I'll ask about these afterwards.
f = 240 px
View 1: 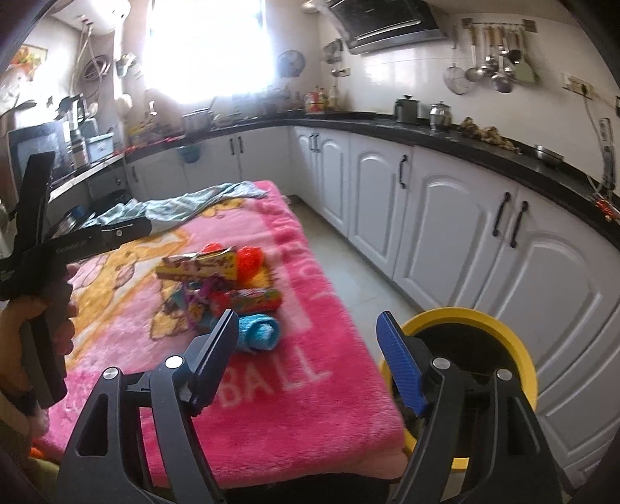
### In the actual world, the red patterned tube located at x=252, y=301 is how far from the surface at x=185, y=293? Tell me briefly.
Straight line: 0.087m.

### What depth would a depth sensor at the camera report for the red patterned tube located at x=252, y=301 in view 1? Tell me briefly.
Depth: 0.275m.

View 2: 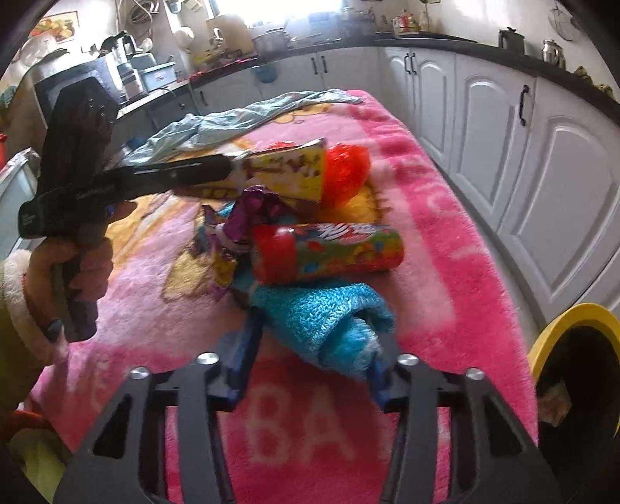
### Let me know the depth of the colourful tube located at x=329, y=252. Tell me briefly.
Close to 0.120m.

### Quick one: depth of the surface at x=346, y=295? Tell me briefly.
0.105m from the camera.

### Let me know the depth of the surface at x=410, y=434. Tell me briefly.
Approximately 0.045m.

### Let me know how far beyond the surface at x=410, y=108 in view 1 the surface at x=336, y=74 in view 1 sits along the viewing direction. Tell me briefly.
0.619m.

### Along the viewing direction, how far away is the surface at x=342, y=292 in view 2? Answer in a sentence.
The depth is 0.107m.

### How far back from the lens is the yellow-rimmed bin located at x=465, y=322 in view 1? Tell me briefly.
Looks like 0.332m.

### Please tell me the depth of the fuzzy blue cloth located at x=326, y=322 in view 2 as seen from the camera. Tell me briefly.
Estimated at 0.095m.

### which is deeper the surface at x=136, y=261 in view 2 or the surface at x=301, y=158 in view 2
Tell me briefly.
Looks like the surface at x=136, y=261 in view 2.

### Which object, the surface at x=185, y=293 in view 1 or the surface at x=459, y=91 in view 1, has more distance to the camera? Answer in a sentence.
That would be the surface at x=459, y=91 in view 1.

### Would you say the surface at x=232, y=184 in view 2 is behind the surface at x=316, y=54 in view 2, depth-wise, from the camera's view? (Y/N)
N

